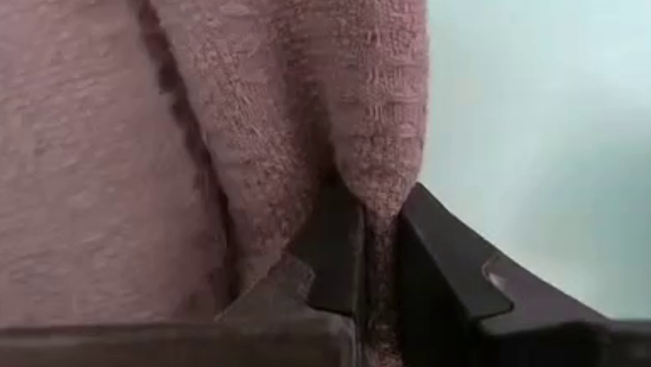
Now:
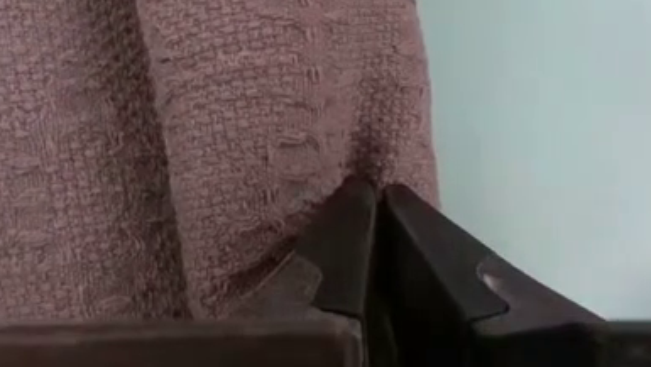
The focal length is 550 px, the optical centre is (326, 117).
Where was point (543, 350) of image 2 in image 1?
on the gripper
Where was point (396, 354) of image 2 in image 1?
on the gripper
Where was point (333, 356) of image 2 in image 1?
on the gripper
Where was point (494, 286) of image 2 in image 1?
on the gripper
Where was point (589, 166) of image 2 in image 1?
out of view
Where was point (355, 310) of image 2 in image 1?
on the gripper
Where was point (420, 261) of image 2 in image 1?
on the gripper
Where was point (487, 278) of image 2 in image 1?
on the gripper
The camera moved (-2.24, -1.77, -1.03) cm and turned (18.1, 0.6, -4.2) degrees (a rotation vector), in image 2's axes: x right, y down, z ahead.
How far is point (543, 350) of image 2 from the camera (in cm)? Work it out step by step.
Same point in image 1: it moves with the camera, so can't triangulate
Depth by eye ≈ 4.2 cm
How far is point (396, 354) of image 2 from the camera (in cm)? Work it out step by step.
Same point in image 1: it moves with the camera, so can't triangulate
Depth by eye ≈ 8.7 cm
